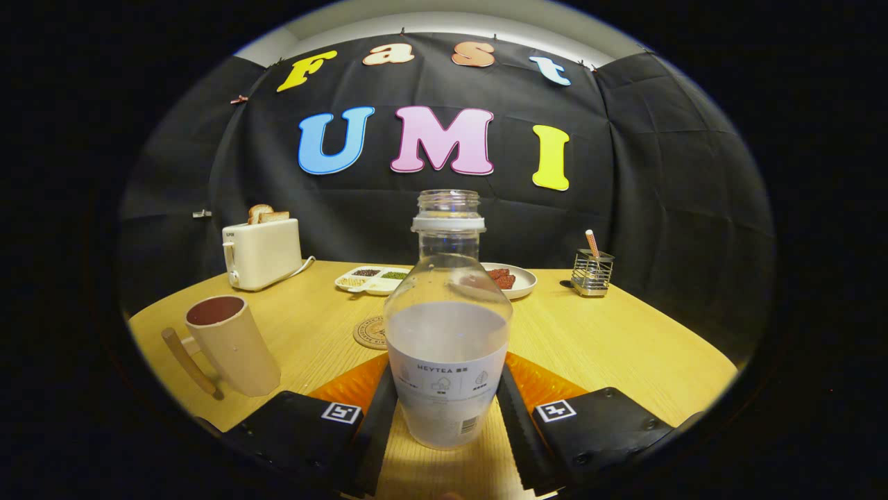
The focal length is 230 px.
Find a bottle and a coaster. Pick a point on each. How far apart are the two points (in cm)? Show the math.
Bottle: at (447, 326), depth: about 8.9 cm
Coaster: at (370, 332), depth: about 25.3 cm
Offset across the image: about 12.0 cm
Depth offset = 25.3 - 8.9 = 16.4 cm
Total distance = sqrt(offset across the image^2 + depth offset^2) = sqrt(12.0^2 + 16.4^2) = 20.3 cm
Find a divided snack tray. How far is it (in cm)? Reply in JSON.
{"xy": [371, 280], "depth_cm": 41.7}
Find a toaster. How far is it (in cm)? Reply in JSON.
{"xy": [262, 253], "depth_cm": 37.1}
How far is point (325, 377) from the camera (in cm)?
17.2
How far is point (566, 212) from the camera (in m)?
0.72
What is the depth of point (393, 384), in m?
0.11
